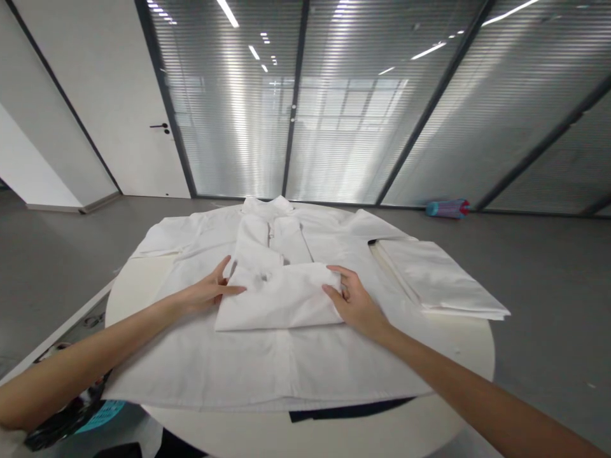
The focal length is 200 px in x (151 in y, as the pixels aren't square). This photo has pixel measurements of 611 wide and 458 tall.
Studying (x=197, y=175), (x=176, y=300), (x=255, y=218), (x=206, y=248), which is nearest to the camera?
(x=176, y=300)

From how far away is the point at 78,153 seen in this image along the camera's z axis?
154.7cm

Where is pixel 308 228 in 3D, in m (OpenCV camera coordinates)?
(0.006, -0.004, 0.645)

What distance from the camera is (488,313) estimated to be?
17.53 inches

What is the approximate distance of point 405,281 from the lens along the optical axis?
0.48 metres

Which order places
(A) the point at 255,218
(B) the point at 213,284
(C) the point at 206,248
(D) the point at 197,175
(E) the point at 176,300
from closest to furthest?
(E) the point at 176,300
(B) the point at 213,284
(C) the point at 206,248
(A) the point at 255,218
(D) the point at 197,175

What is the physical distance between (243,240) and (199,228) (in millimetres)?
172

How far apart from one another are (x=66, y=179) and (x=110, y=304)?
248.5 centimetres

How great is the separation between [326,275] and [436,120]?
345.9 centimetres

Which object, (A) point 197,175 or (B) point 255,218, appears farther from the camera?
(A) point 197,175

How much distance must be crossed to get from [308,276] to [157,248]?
42.2 centimetres

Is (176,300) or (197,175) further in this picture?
(197,175)

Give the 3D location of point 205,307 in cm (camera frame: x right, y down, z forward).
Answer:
(-17.8, 18.9, 33.4)

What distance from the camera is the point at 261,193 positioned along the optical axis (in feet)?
19.12

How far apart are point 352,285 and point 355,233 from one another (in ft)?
1.10

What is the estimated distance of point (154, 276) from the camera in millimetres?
402

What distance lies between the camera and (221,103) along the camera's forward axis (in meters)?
2.65

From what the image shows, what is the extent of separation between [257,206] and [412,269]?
1.668 feet

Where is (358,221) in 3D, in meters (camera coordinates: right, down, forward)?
(0.169, -0.035, 0.720)

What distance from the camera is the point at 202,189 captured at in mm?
3029

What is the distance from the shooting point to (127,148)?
173.6 centimetres

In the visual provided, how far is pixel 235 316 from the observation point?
325 mm
